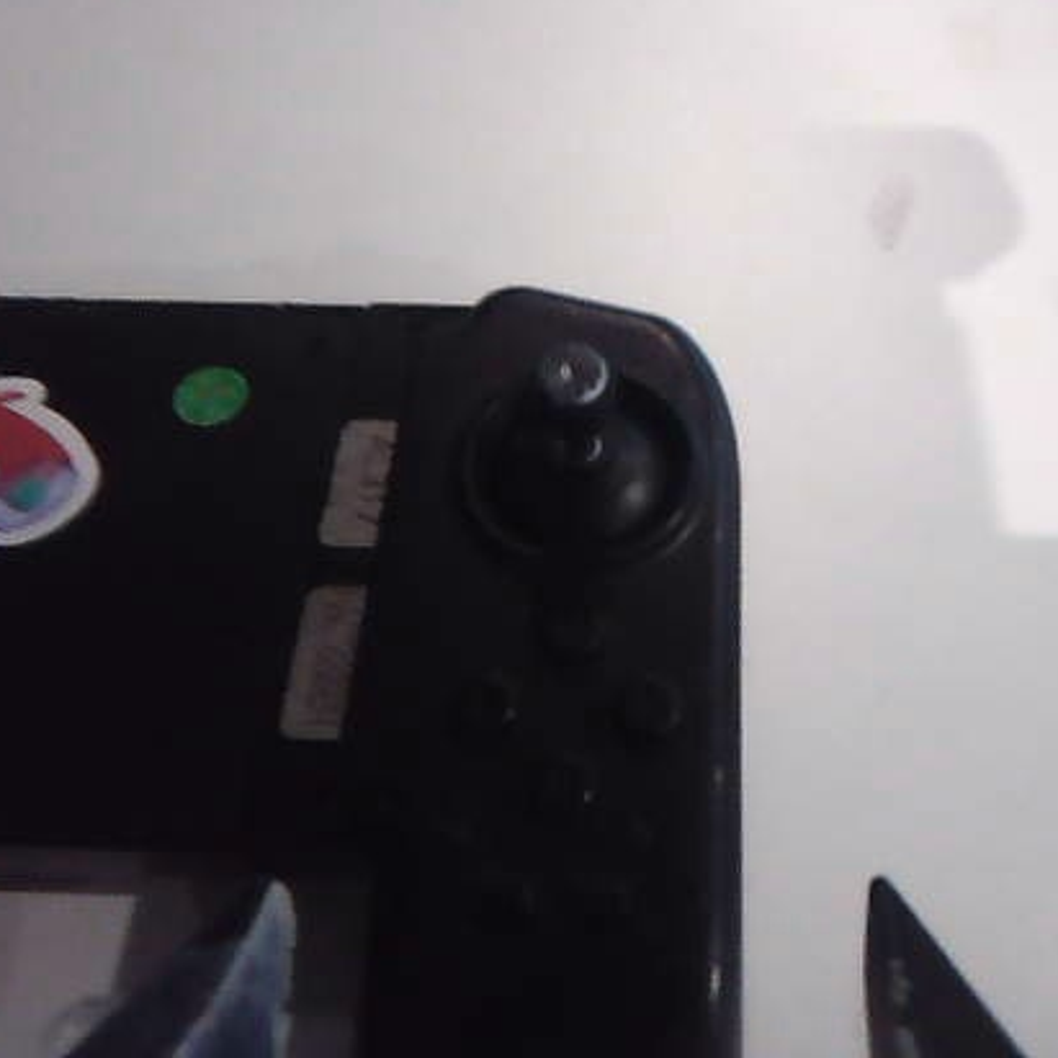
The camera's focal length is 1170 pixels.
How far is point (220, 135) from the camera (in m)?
0.23
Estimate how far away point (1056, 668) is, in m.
0.18
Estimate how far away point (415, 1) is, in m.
0.25
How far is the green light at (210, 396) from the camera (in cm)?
15.6
